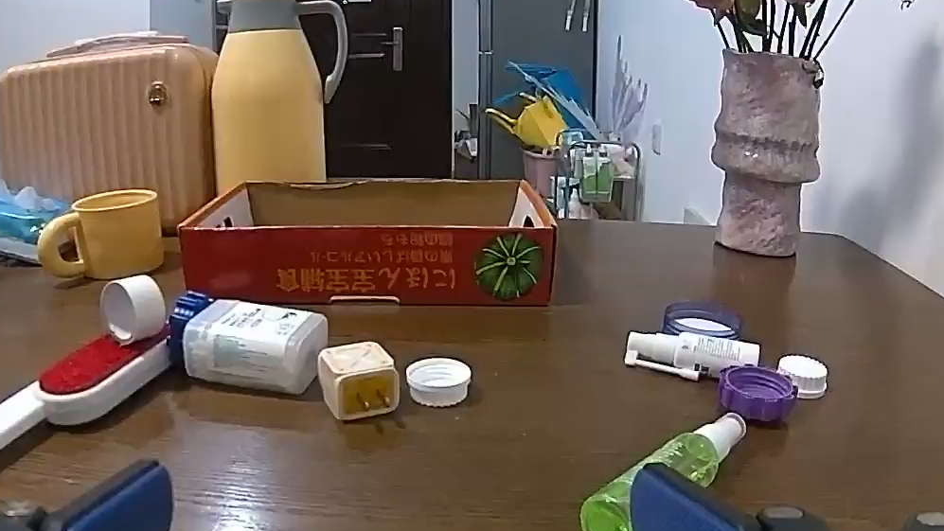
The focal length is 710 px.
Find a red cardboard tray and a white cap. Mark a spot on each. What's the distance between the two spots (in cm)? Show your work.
Red cardboard tray: at (369, 273), depth ≈ 60.3 cm
White cap: at (437, 381), depth ≈ 44.3 cm
Difference across the image ≈ 9.1 cm
Depth difference = 60.3 - 44.3 = 16.0 cm
Total distance = √(difference across the image² + depth difference²) = √(9.1² + 16.0²) = 18.4 cm
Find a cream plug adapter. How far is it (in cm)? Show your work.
Location: (360, 381)
Opposite edges: (321, 388), (398, 373)
Apparent size = √((398 - 321)² + (388 - 373)²) = 78 px
Actual size ≈ 4.8 cm
Depth = focal length · actual size / apparent size = 710 · 4.8 / 78 = 43.7 cm
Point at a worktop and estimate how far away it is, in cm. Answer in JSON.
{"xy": [402, 528], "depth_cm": 32.8}
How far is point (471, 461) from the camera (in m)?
0.38
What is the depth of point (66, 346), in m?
0.53
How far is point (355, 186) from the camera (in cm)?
80.4
